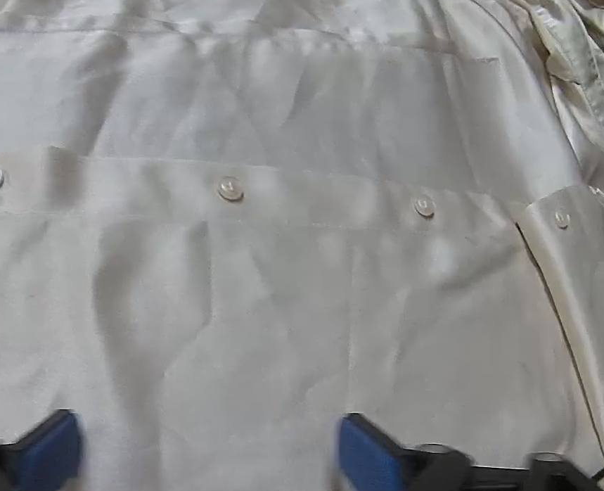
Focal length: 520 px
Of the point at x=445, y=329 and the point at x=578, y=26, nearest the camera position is the point at x=445, y=329.
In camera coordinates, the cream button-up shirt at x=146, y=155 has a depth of 19.5 centimetres.
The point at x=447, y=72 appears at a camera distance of 27.7 centimetres.
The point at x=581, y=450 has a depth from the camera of 20.2 centimetres.
